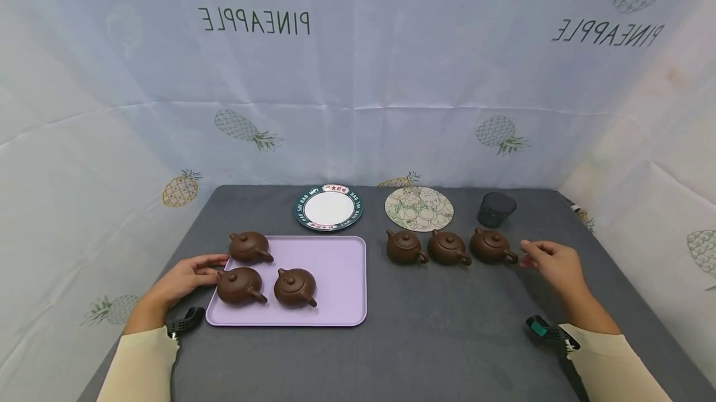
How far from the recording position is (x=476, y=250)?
57.5 centimetres

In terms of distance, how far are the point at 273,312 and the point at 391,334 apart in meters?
0.225

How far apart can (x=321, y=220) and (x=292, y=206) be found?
0.095 meters

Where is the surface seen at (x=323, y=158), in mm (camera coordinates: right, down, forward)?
(-93, -124, 681)

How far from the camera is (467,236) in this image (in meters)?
0.618

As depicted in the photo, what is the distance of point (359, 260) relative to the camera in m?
0.564

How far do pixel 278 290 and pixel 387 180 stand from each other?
0.436 meters

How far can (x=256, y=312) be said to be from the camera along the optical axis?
1.614 ft

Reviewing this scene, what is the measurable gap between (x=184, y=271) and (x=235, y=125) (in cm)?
37.1

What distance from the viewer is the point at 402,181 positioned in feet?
2.461

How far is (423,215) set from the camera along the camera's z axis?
0.679m

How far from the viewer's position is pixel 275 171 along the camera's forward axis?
0.719 m

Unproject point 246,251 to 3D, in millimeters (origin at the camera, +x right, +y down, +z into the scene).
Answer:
(-239, 121, 548)

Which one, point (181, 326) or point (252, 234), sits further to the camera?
point (252, 234)

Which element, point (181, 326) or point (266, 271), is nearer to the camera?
point (181, 326)

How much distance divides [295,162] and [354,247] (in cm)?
30.3

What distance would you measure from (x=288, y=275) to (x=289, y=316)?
0.083 m

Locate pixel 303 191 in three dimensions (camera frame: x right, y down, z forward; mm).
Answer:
(-162, -30, 748)

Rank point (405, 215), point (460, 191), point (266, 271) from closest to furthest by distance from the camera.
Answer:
point (266, 271), point (405, 215), point (460, 191)

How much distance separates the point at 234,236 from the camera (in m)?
0.571

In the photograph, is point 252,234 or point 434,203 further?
point 434,203

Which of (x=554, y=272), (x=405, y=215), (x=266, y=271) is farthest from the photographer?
(x=405, y=215)

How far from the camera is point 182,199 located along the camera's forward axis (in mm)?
748
